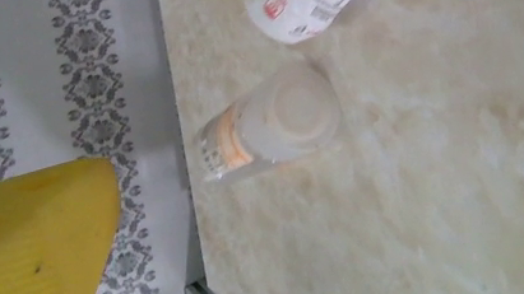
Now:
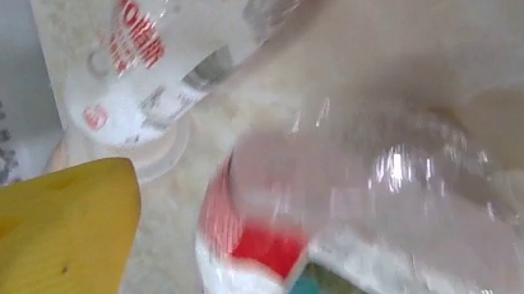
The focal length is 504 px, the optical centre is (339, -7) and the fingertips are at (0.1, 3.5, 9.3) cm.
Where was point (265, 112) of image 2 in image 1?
[409, 114]
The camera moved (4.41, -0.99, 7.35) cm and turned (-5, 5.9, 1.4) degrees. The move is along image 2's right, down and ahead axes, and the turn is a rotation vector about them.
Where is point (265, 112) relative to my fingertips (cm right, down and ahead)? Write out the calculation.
Same point in image 1: (409, 114)
Lens distortion: small
Corrected for the turn = (409, 114) rotated by (5, -5.9, -1.4) degrees = (358, 66)
Shift in x = 358 - 265 = 93 px
Pixels from centre = 358 - 339 = 19 px
Depth = (focal length * move right - pixels from centre * move ahead) / shift = (504 * 4.41 - 19 * 7.35) / 93 = (2222.64 - 139.65) / 93 = 2082.99 / 93 = 22.4 cm
Right of the camera = (x - centre x) * depth / focal length = (265 - 339) * 22.4 / 504 = -3.3 cm
Down from the camera = (y - centre y) * depth / focal length = (112 - (-7)) * 22.4 / 504 = 5.3 cm
Offset = (right, down, depth) - fingertips = (-3.3, 5.3, 22.4) - (0.1, 3.5, 9.3) = (-3.4, 1.8, 13.1) cm
Between the fingers? no
